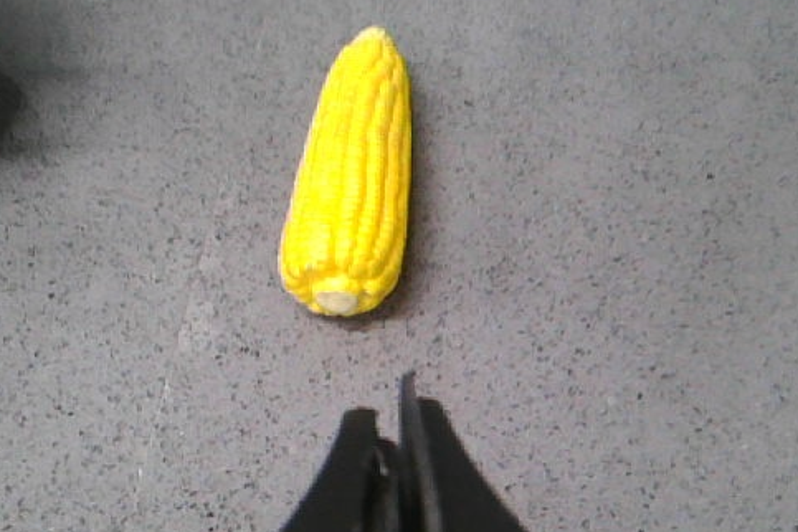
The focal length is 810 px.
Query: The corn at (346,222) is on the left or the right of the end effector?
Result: Relative to my fingers, the corn at (346,222) is on my left.
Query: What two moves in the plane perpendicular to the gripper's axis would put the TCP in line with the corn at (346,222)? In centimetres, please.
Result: The in-plane displacement from the gripper axis to the corn at (346,222) amounts to 1.8 cm left and 3.4 cm down.
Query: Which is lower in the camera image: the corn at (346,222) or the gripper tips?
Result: In the camera image, the gripper tips appear lower than the corn at (346,222).
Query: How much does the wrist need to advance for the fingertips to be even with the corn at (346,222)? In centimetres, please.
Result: For the fingertips to be even with the corn at (346,222), the arm must advance 20.7 cm.
